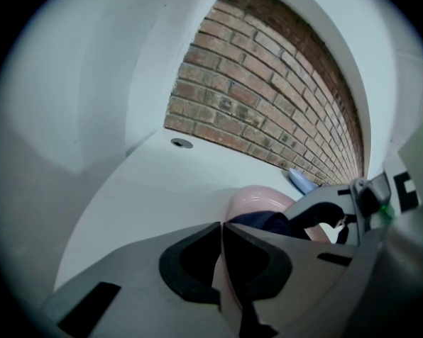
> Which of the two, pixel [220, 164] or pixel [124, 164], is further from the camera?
pixel [220, 164]
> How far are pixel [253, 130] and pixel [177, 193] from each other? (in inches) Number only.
15.1
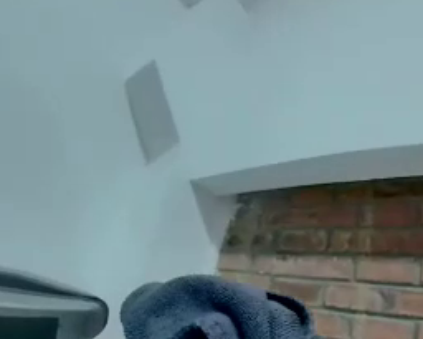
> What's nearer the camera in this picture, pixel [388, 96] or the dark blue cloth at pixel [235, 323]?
dark blue cloth at pixel [235, 323]
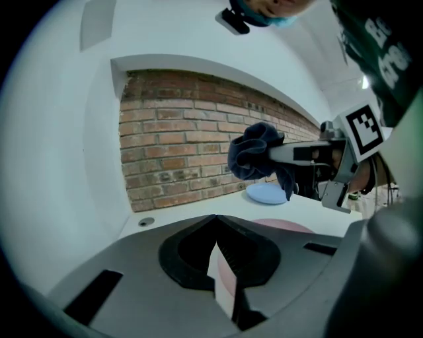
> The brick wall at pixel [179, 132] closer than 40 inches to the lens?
Yes
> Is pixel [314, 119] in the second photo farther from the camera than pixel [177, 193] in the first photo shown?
Yes
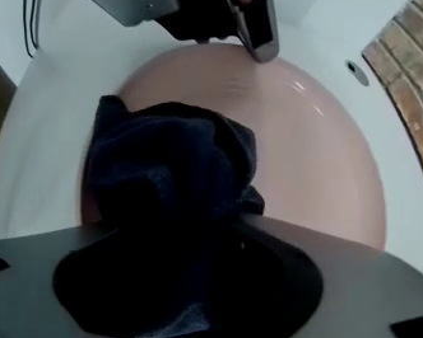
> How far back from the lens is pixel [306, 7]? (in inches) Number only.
10.4
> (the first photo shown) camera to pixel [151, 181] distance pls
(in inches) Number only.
6.1
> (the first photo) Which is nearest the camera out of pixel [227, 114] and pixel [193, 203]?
pixel [193, 203]
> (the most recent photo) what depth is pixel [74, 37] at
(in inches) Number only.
6.0
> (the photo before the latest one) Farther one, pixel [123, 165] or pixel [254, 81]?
pixel [254, 81]
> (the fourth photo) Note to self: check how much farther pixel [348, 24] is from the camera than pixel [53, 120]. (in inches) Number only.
6.4
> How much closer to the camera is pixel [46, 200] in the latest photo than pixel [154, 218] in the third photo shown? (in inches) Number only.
8.9
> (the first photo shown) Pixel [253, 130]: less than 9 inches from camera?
No
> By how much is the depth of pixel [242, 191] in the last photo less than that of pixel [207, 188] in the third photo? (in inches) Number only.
15.8
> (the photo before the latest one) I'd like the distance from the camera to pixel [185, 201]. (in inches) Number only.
18.4
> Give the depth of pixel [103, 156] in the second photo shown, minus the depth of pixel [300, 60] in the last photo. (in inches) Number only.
13.3
